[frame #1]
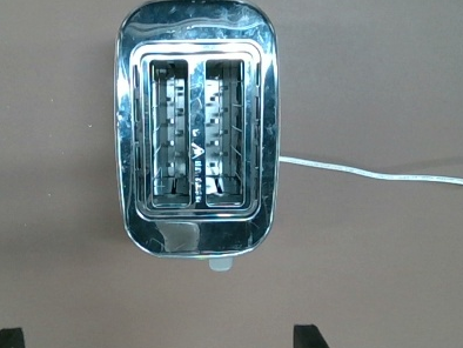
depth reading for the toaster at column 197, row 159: 43.6 centimeters
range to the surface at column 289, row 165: 62.8 centimeters
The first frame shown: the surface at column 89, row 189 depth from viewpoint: 60.7 centimeters
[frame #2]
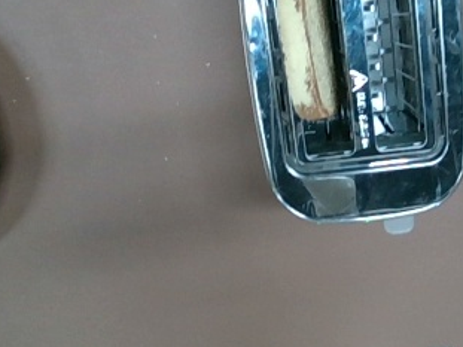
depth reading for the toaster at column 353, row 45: 39.7 centimeters
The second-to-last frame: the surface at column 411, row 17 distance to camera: 60.9 centimeters
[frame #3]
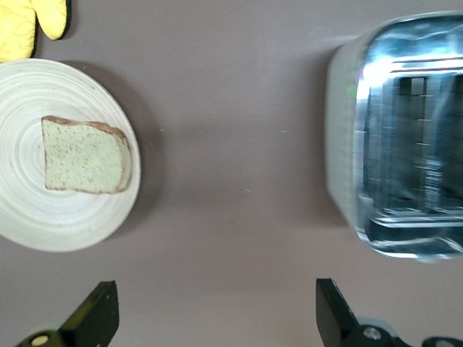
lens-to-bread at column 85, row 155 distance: 51.0 centimeters
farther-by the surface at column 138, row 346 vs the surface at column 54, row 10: 15.3 centimeters
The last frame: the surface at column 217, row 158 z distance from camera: 53.5 centimeters
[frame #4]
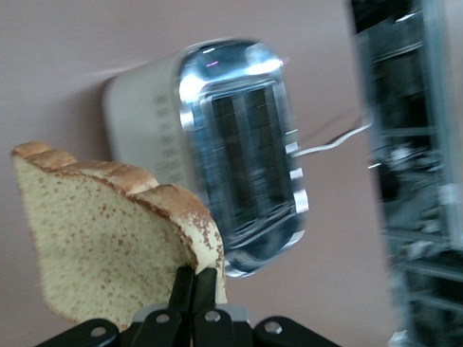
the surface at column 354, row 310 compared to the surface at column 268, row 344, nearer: the surface at column 268, row 344
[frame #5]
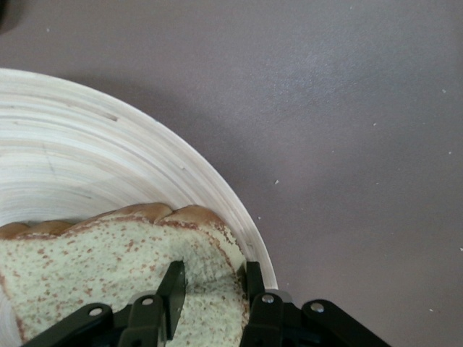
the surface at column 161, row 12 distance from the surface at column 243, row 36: 5.5 centimeters
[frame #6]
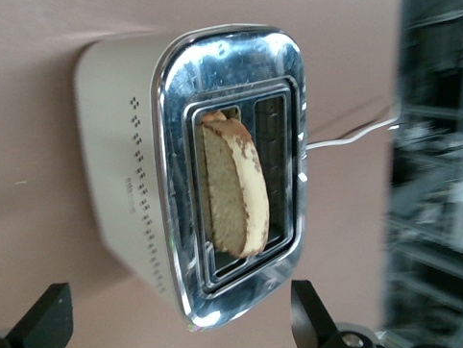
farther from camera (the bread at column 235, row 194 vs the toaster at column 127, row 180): the toaster
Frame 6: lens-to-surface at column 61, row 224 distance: 39.1 centimeters
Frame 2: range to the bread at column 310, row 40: 40.4 centimeters
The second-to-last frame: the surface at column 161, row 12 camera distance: 18.2 centimeters
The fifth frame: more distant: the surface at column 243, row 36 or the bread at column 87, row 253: the surface at column 243, row 36
